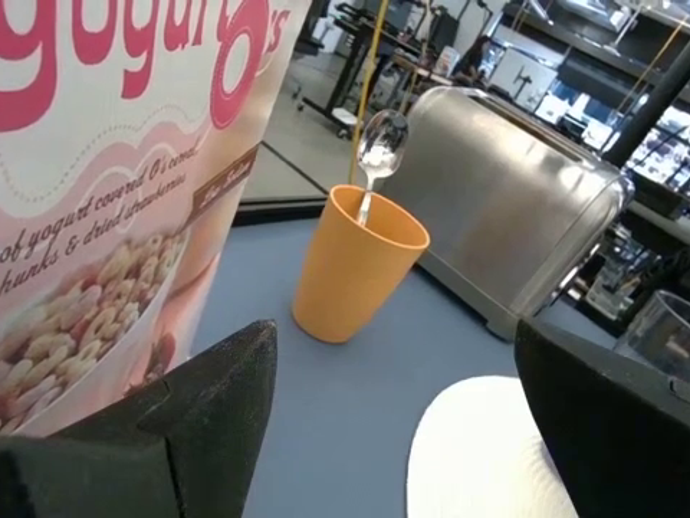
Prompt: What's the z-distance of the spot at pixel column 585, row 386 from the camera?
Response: 3 inches

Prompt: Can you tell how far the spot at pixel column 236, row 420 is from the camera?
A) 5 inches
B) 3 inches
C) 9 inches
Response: B) 3 inches

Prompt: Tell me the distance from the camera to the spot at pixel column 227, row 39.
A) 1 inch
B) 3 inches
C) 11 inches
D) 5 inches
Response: D) 5 inches

